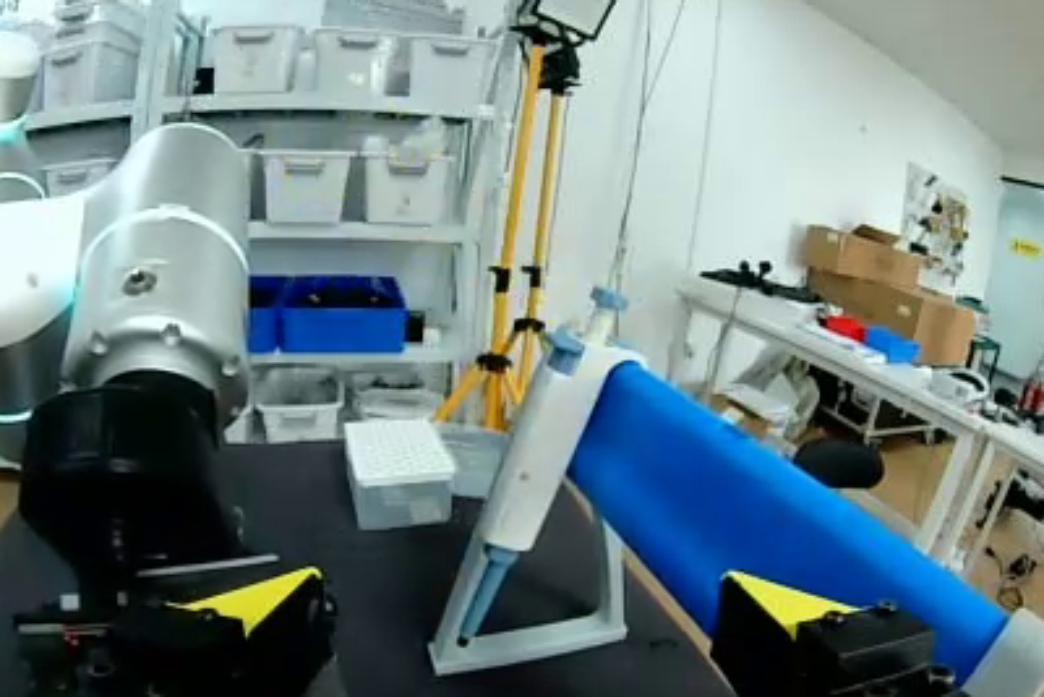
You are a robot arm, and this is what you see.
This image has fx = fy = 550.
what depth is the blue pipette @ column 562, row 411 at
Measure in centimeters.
26.7
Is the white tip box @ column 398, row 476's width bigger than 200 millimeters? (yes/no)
no
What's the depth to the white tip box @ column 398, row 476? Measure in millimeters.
541
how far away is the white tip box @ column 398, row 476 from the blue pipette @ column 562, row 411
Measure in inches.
12.6
